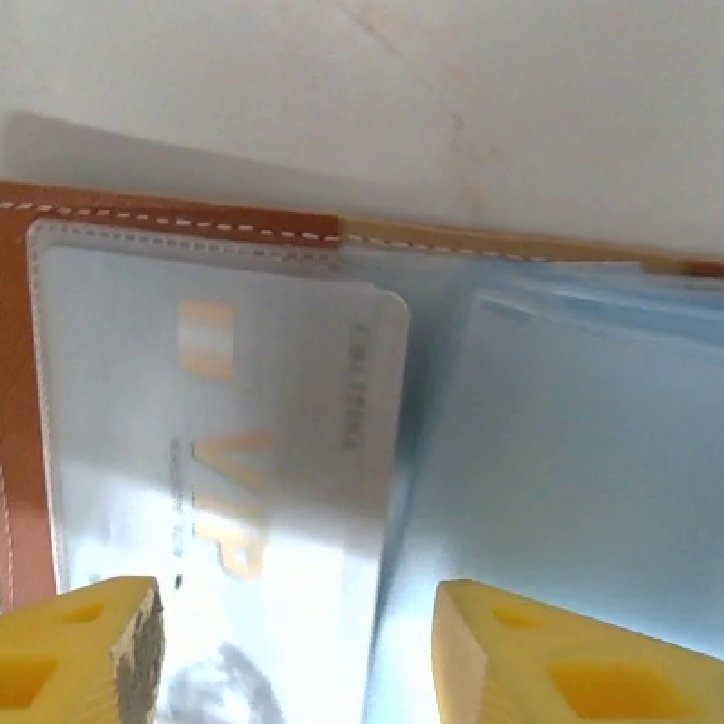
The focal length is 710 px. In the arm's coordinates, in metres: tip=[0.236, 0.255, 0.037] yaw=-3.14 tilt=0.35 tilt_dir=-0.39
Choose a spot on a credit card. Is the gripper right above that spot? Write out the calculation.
Credit card: at (254, 447)
Spot straight below the gripper: (334, 540)
Offset right in the image ≈ -0.012 m
Offset up in the image ≈ 0.014 m
Image right, in the arm's axes = (cos(yaw), sin(yaw)) = (cos(-3.14), sin(-3.14)) = (-1.000, -0.002)
Image up, in the arm's axes = (-sin(yaw), cos(yaw)) = (0.002, -1.000)
Move = offset right · image right + offset up · image up = -0.012 · (-1.000, -0.002) + 0.014 · (0.002, -1.000) = (0.012, -0.014) m
Target = tip + move = (0.236, 0.255) + (0.012, -0.014) = (0.248, 0.241) m
Distance to move = √(0.012² + (-0.014)²) = 0.018 m
Lined up (within 0.02 m)? 0.018 < 0.02, so yes
